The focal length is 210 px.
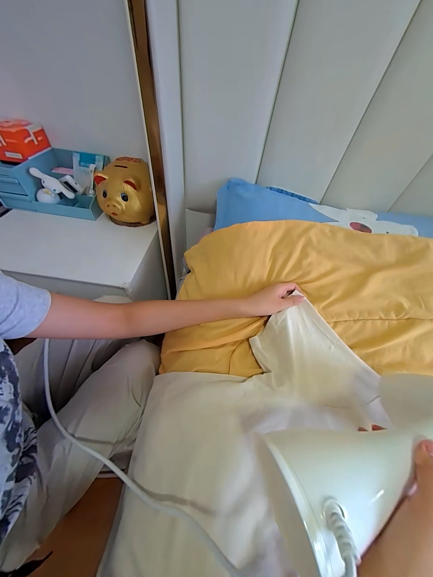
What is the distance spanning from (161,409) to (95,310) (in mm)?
201

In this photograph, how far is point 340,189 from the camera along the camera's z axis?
20.83 inches

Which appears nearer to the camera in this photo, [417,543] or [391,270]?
[417,543]

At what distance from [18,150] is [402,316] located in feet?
3.30

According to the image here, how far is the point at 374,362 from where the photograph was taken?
37.5 cm

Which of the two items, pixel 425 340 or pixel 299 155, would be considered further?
pixel 299 155

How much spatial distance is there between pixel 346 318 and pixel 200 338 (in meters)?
0.28

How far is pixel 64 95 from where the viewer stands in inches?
23.68

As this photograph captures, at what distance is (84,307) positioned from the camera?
348 millimetres

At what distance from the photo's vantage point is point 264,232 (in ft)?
1.36

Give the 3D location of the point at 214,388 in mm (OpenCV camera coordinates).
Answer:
(-3, 163, 336)

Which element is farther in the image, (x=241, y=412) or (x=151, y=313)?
(x=151, y=313)

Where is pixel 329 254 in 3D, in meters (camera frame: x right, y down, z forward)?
(0.229, -0.069, 0.419)

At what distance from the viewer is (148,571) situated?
240 mm

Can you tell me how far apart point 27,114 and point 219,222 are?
697 mm

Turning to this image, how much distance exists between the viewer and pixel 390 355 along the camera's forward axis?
37.4 cm

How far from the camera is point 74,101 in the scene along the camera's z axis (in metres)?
0.61

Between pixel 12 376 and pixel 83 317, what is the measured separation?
4.29 inches

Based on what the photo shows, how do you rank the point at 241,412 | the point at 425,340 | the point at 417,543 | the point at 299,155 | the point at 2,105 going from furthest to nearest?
the point at 2,105, the point at 299,155, the point at 425,340, the point at 241,412, the point at 417,543

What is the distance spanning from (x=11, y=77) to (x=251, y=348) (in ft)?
3.11

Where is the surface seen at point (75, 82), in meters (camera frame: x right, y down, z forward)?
(-0.391, -0.570, 0.571)

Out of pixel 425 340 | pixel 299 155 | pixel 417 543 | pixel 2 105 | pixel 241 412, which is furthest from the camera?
pixel 2 105

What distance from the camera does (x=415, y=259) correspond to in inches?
15.78
